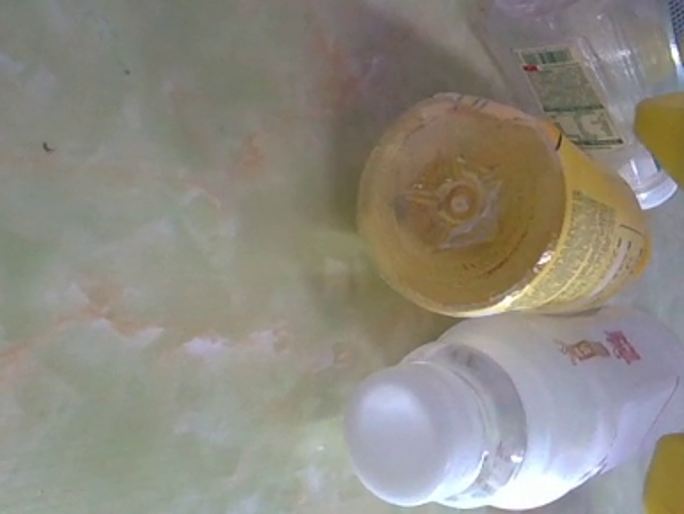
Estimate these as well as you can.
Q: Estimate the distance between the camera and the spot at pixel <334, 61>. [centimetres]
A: 23.3cm
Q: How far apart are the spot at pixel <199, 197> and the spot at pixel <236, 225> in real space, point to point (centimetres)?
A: 1.6cm
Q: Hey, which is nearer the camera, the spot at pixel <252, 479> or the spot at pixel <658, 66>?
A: the spot at pixel <252, 479>
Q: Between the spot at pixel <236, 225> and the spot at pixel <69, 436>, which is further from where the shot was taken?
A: the spot at pixel <236, 225>
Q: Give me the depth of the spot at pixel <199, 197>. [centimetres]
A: 19.2cm
